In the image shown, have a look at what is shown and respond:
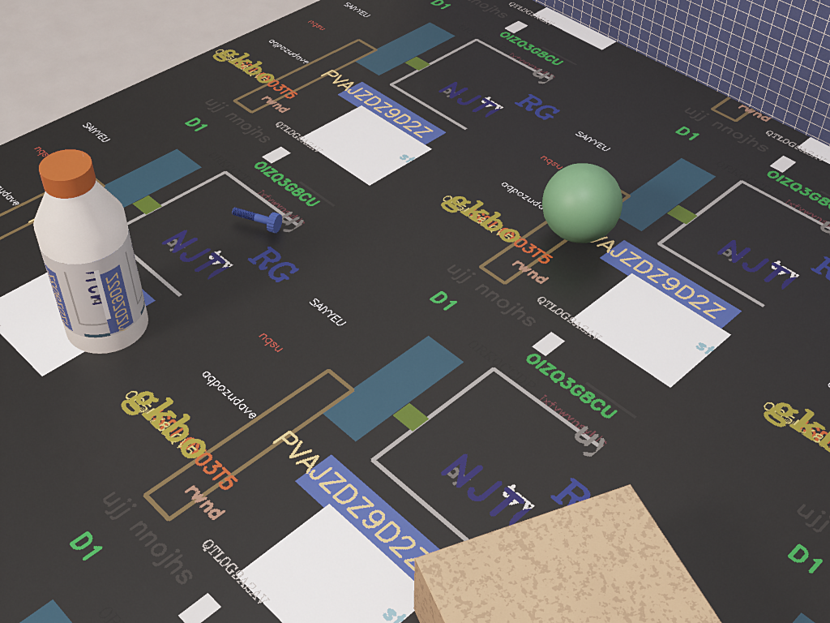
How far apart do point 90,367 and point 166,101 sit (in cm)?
29.9

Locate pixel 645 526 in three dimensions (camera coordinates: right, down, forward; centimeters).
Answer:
(11.9, 11.1, 56.4)

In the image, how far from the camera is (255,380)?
2.290 feet

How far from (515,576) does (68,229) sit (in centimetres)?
32.7

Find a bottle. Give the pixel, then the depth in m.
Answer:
[88,256], 0.655 m

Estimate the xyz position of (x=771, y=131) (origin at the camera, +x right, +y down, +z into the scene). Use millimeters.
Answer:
(292, -148, 897)

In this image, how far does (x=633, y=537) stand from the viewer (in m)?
0.559

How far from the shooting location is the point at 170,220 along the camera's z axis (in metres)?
0.808

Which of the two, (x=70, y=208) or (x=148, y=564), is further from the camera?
(x=70, y=208)

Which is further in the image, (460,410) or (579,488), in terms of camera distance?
(460,410)

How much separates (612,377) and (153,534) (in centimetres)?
29.9

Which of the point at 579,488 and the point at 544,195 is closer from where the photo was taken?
the point at 579,488

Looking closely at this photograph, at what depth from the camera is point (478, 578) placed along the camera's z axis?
541 mm

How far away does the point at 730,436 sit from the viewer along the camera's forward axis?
671 mm

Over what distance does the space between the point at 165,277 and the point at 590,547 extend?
365mm

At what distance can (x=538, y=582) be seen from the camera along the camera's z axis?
54.0 cm

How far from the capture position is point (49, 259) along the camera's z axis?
2.171ft

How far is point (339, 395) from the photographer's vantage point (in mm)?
690
